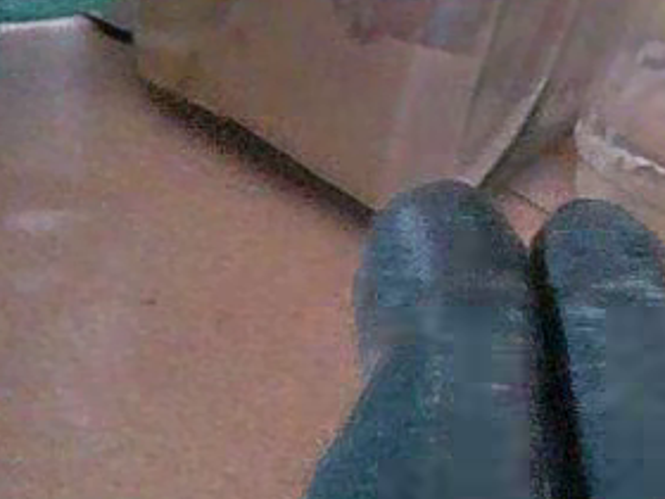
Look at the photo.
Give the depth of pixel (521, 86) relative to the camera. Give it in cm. around 22.1 cm
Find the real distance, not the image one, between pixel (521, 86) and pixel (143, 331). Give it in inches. around 4.0 in
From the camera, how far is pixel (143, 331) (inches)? around 8.6 in
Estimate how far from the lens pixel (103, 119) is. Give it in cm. around 26.9 cm
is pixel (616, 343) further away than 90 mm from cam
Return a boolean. false
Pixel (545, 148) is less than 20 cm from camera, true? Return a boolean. false
